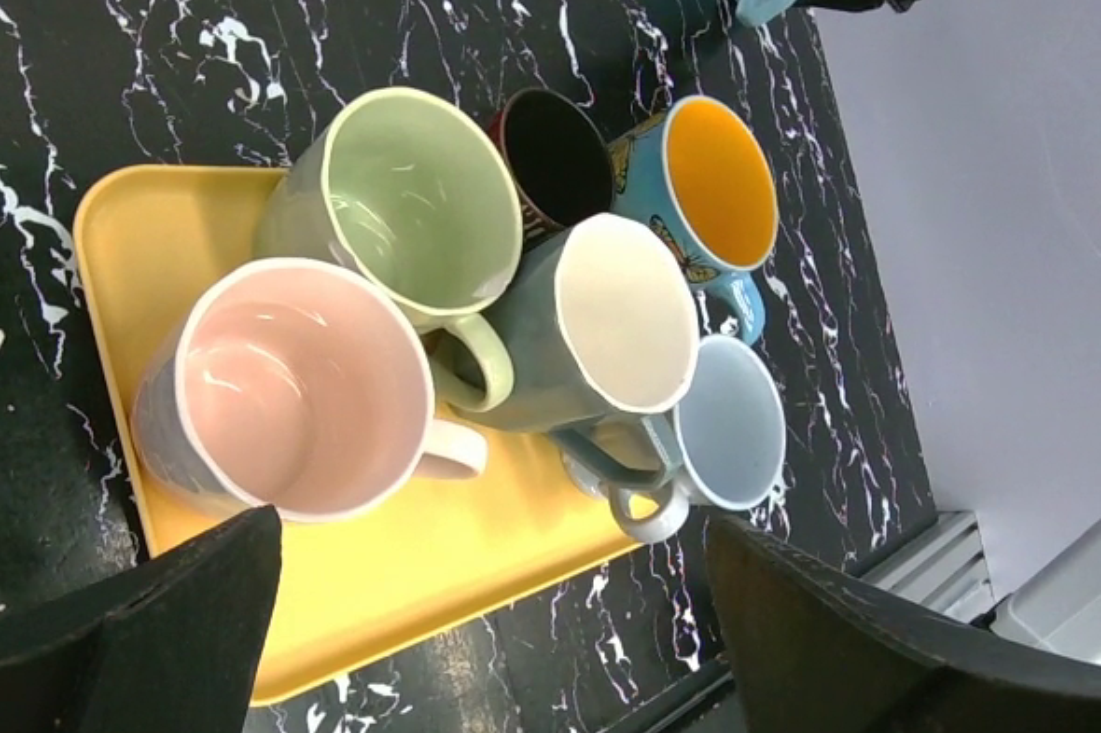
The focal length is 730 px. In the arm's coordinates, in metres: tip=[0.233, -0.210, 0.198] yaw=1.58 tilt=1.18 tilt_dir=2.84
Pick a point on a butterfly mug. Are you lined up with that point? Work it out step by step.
Butterfly mug: at (693, 166)
Where the gripper would land if it went straight down: (226, 558)
Gap right in the picture ≈ 0.192 m
Gap up in the picture ≈ 0.208 m
Picture right, in the arm's axes = (cos(yaw), sin(yaw)) = (cos(1.58), sin(1.58)) = (-0.009, 1.000)
Picture up, in the arm's axes = (-sin(yaw), cos(yaw)) = (-1.000, -0.009)
Move = gap right × picture right + gap up × picture up = 0.192 × (-0.009, 1.000) + 0.208 × (-1.000, -0.009) = (-0.210, 0.190) m
Target = tip + move = (0.233, -0.210) + (-0.210, 0.190) = (0.023, -0.020) m
Length of the move = √((-0.210)² + 0.190²) = 0.283 m
Lined up (within 0.02 m)? 0.283 ≥ 0.02, so no
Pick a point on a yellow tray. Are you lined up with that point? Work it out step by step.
Yellow tray: at (448, 553)
Where the gripper would land if it went straight down: (226, 558)
Gap right in the picture ≈ 0.105 m
Gap up in the picture ≈ 0.007 m
Picture right, in the arm's axes = (cos(yaw), sin(yaw)) = (cos(1.58), sin(1.58)) = (-0.009, 1.000)
Picture up, in the arm's axes = (-sin(yaw), cos(yaw)) = (-1.000, -0.009)
Move = gap right × picture right + gap up × picture up = 0.105 × (-0.009, 1.000) + 0.007 × (-1.000, -0.009) = (-0.008, 0.105) m
Target = tip + move = (0.233, -0.210) + (-0.008, 0.105) = (0.225, -0.105) m
Length of the move = √((-0.008)² + 0.105²) = 0.105 m
Lined up (within 0.02 m)? 0.105 ≥ 0.02, so no
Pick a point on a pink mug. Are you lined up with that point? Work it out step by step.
Pink mug: at (286, 396)
Where the gripper would land if it went straight down: (226, 558)
Gap right in the picture ≈ 0.016 m
Gap up in the picture ≈ 0.070 m
Picture right, in the arm's axes = (cos(yaw), sin(yaw)) = (cos(1.58), sin(1.58)) = (-0.009, 1.000)
Picture up, in the arm's axes = (-sin(yaw), cos(yaw)) = (-1.000, -0.009)
Move = gap right × picture right + gap up × picture up = 0.016 × (-0.009, 1.000) + 0.070 × (-1.000, -0.009) = (-0.070, 0.015) m
Target = tip + move = (0.233, -0.210) + (-0.070, 0.015) = (0.163, -0.195) m
Length of the move = √((-0.070)² + 0.015²) = 0.072 m
Lined up (within 0.02 m)? 0.072 ≥ 0.02, so no
